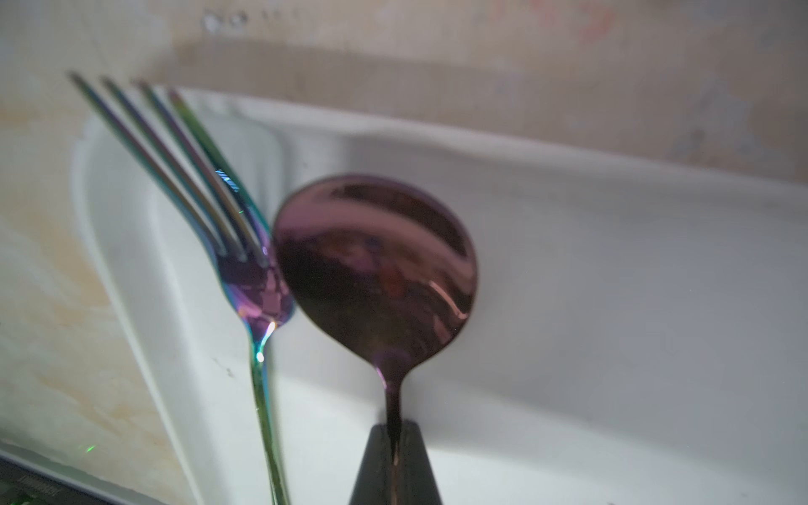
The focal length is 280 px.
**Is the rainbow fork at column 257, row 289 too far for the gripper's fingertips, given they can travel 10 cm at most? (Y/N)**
N.

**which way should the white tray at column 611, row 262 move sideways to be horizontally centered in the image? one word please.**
Left.

